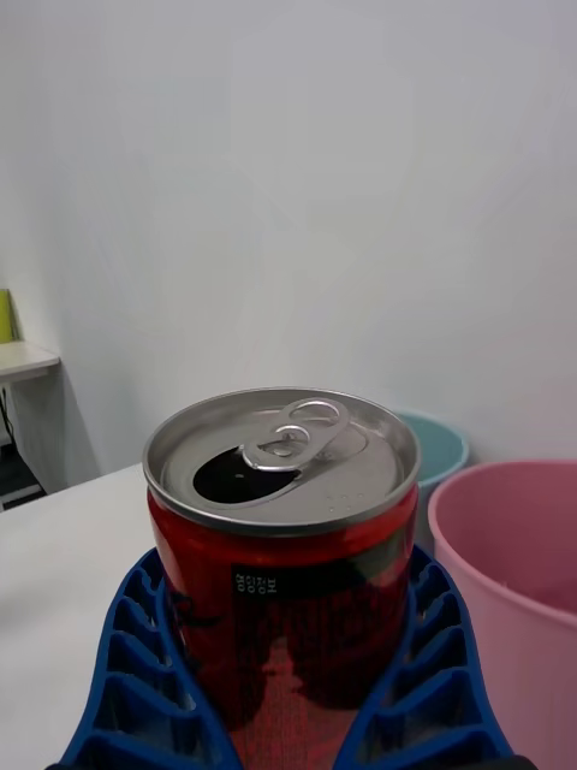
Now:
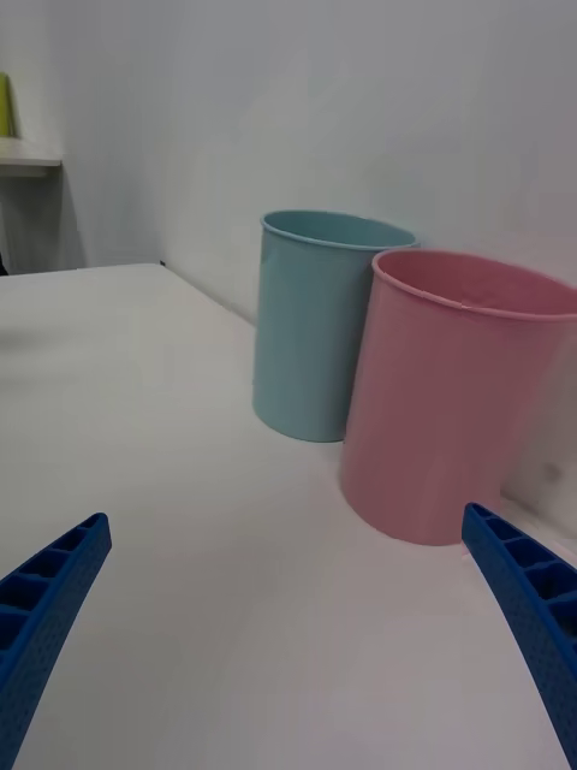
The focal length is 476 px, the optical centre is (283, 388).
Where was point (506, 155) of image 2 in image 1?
[559, 339]
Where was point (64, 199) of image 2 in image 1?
[66, 393]
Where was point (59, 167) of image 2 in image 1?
[58, 364]
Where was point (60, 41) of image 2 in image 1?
[50, 258]
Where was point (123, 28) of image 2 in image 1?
[101, 242]
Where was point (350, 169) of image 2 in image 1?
[359, 359]
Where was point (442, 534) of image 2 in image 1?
out of view
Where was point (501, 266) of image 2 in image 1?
out of view
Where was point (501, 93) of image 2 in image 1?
[531, 271]
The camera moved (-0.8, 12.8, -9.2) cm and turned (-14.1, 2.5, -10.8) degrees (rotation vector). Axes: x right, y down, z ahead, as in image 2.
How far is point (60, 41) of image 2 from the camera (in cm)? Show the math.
Same point in image 1: (50, 258)
Lens distortion: too large to triangulate
Depth by eye ≈ 120.7 cm
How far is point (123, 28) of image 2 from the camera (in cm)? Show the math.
Same point in image 1: (101, 242)
Lens distortion: too large to triangulate
Depth by eye ≈ 92.5 cm
